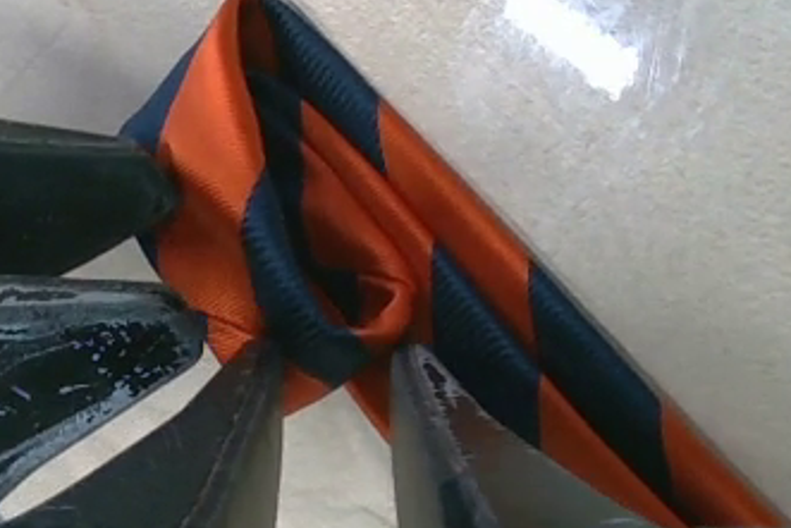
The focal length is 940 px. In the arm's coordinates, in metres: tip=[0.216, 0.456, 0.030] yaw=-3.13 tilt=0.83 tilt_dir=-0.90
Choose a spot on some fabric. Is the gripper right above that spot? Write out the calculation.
Fabric: pixel (326, 235)
Spot straight below the gripper: (332, 357)
Error right in the picture ≈ -0.004 m
Error up in the picture ≈ 0.018 m
Picture right, in the arm's axes = (cos(yaw), sin(yaw)) = (cos(-3.13), sin(-3.13)) = (-1.000, -0.012)
Picture up, in the arm's axes = (-sin(yaw), cos(yaw)) = (0.012, -1.000)
Move = error right · picture right + error up · picture up = -0.004 · (-1.000, -0.012) + 0.018 · (0.012, -1.000) = (0.004, -0.018) m
Target = tip + move = (0.216, 0.456) + (0.004, -0.018) = (0.220, 0.438) m
Distance to move = √(0.004² + (-0.018)²) = 0.018 m
Lined up (within 0.02 m)? 0.018 < 0.02, so yes
